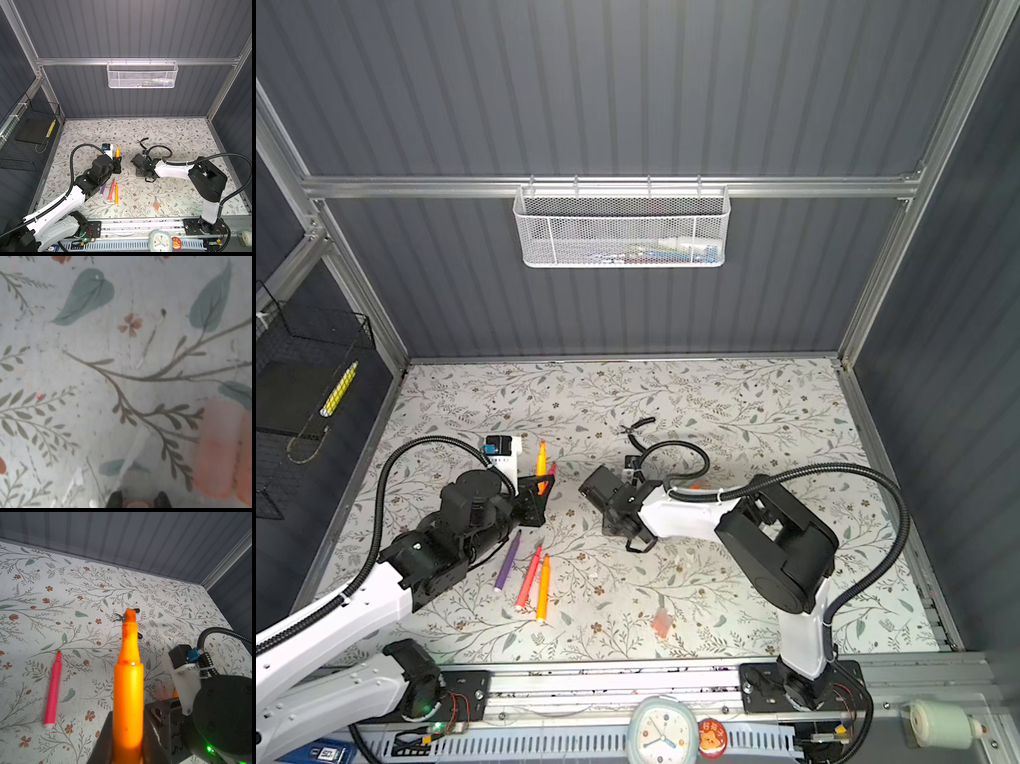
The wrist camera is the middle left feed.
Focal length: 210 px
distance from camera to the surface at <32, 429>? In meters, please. Approx. 0.106m.
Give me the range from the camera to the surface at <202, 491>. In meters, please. Approx. 0.088m.
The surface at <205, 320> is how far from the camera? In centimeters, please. Approx. 9.3cm.
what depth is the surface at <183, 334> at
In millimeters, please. Approx. 95mm.
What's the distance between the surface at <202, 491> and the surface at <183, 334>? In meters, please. Approx. 0.067m.
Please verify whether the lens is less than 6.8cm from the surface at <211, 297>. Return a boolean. False
